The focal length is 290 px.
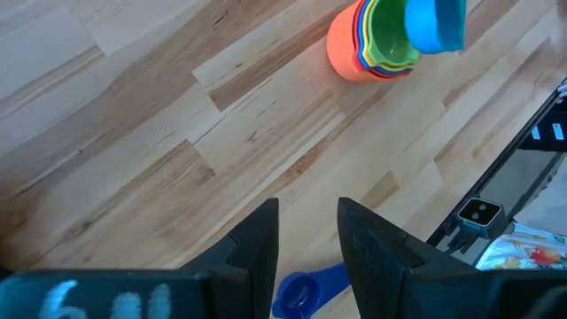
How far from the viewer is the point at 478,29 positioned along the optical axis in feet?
1.354

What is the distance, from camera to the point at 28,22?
208 millimetres

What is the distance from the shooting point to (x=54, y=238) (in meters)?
0.229

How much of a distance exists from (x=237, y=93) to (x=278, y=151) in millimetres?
72

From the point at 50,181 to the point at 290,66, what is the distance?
0.768 ft

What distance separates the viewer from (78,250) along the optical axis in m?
0.237

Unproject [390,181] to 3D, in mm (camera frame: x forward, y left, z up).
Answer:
(373, -137, -25)

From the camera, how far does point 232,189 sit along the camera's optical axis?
28.6cm

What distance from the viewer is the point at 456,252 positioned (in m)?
0.395

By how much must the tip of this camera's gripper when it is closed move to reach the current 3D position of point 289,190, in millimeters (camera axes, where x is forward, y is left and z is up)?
(203, 6, -11)

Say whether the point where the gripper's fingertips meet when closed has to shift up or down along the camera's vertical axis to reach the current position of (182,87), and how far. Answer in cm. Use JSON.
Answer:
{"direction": "up", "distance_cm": 8.6}

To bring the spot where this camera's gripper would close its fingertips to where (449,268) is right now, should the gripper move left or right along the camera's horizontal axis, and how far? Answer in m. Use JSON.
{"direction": "right", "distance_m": 0.024}

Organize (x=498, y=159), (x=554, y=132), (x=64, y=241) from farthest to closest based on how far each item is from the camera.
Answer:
(x=554, y=132), (x=498, y=159), (x=64, y=241)

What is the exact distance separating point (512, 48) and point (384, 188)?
327mm

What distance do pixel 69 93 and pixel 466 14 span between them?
19.03 inches

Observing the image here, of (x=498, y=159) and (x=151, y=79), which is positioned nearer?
(x=151, y=79)

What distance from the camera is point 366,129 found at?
34.7cm

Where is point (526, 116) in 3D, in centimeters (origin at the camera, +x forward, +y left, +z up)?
(48.9, -41.6, 7.9)

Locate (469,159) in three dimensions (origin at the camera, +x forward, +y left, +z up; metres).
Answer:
(0.436, -0.283, 0.003)

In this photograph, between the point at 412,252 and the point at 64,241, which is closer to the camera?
the point at 412,252

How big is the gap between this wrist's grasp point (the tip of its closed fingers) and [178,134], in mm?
189

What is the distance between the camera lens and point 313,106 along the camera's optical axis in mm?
314

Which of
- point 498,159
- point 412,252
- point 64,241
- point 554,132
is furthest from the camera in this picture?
point 554,132

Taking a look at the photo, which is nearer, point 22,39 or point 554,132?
point 22,39

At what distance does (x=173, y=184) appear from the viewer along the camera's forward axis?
0.262 metres

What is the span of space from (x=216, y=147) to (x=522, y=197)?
274.4 cm

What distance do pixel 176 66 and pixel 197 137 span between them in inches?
2.55
